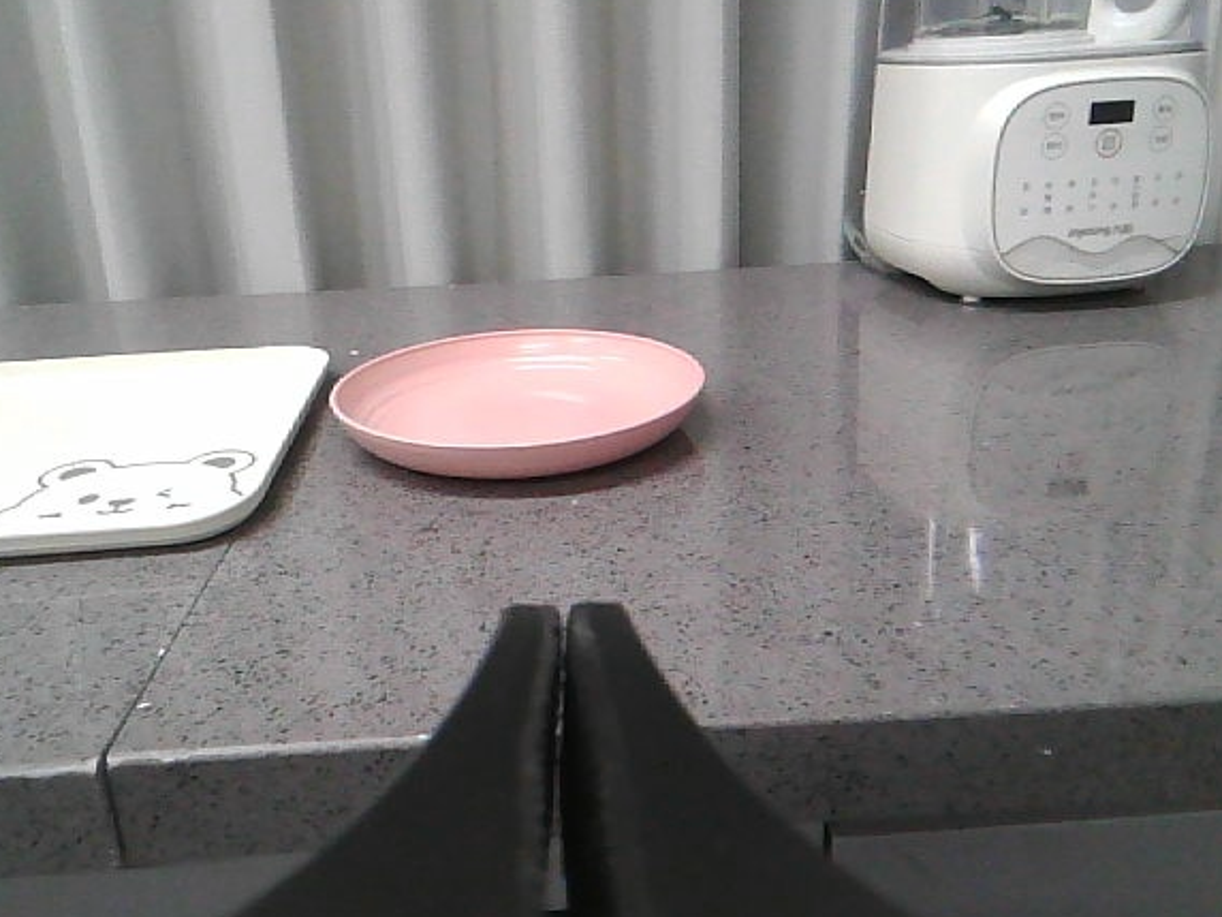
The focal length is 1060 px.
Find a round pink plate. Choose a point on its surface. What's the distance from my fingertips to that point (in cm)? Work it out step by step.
Where the fingertips would meet: at (566, 685), depth: about 12.0 cm
Round pink plate: at (507, 402), depth: about 59.0 cm
Forward = object depth - fingertip depth = 59.0 - 12.0 = 47.0 cm
Right of the fingertips: about -3.2 cm
Down from the fingertips: about -4.0 cm
Distance = sqrt(forward^2 + right^2 + down^2) = sqrt(47.0^2 + (-3.2)^2 + (-4.0)^2) = 47.3 cm
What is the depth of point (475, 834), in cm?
7.3
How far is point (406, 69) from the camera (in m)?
0.864
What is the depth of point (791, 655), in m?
0.354
